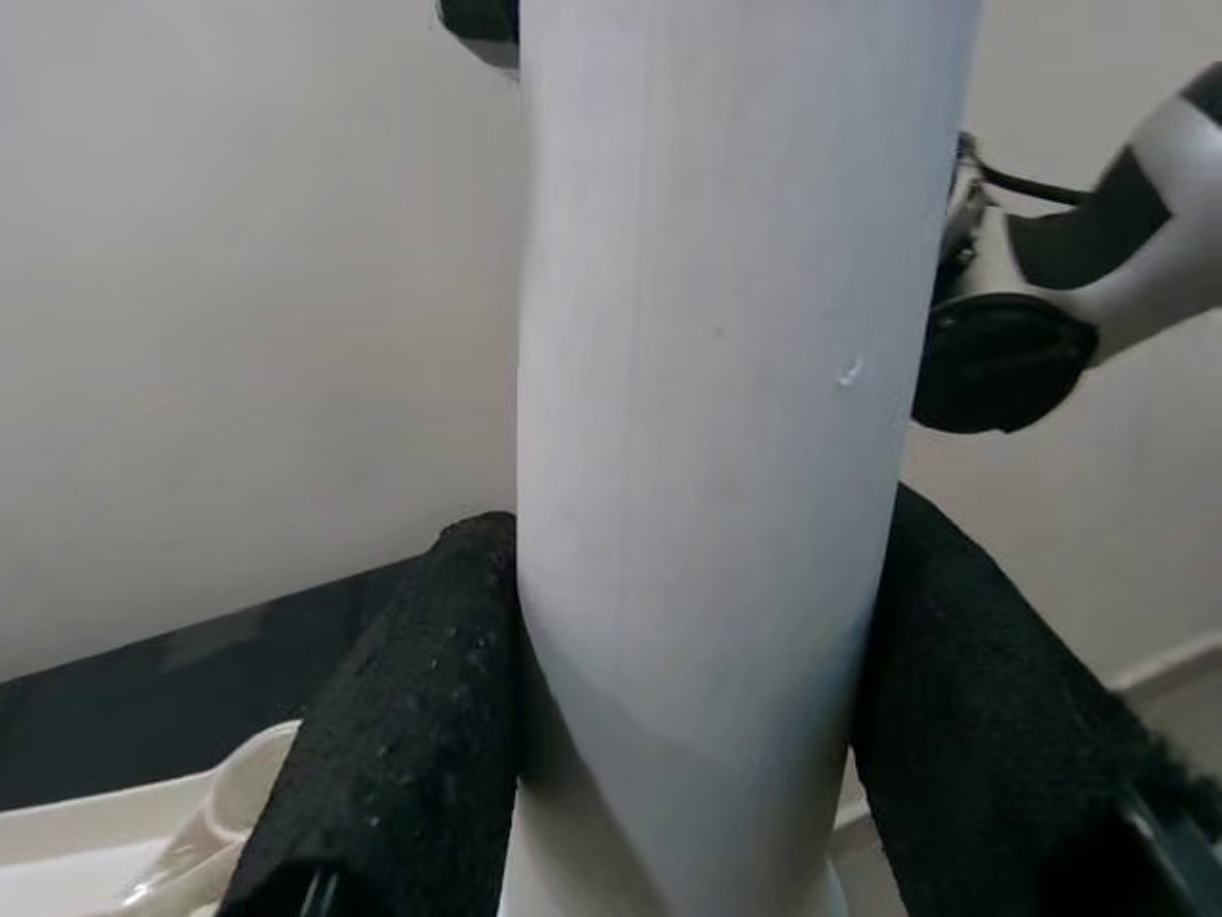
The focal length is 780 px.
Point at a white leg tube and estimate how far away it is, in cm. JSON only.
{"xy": [745, 153], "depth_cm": 5.5}
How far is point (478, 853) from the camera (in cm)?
6.3
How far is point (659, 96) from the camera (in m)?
0.056
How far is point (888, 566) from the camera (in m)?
0.077
